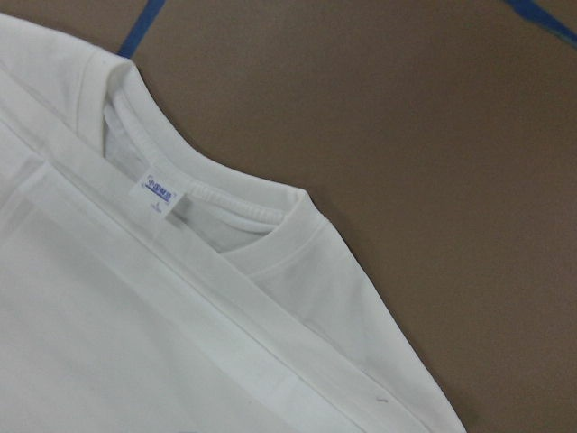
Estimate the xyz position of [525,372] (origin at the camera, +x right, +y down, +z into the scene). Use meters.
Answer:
(0.149, 0.099, 0.263)

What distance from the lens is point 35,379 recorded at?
1.108 feet

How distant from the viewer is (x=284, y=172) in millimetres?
276

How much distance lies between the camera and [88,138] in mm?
295

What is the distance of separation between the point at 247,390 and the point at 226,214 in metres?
0.129

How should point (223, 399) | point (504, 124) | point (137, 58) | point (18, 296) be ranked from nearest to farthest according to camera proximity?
point (504, 124)
point (137, 58)
point (223, 399)
point (18, 296)

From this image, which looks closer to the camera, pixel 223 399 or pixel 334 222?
pixel 334 222

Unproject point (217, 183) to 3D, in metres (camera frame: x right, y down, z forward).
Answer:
(-0.049, -0.021, 0.283)

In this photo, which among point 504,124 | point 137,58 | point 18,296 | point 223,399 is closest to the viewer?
point 504,124

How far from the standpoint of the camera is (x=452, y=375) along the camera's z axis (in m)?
0.273

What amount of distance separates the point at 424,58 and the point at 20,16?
28.2cm

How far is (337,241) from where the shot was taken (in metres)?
0.273

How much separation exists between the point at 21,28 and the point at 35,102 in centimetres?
5.2

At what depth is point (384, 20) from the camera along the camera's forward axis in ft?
0.824

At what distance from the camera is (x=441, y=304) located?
0.878 feet

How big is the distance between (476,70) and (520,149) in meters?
0.053

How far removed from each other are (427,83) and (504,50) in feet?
0.148

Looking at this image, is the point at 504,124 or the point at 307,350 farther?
the point at 307,350

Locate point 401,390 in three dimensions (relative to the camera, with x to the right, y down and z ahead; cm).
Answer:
(7.5, 11.7, 27.9)

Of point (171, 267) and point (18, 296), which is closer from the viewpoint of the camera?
point (171, 267)

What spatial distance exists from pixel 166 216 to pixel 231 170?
57 mm

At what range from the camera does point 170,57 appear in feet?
0.914

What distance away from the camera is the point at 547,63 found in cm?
23.7
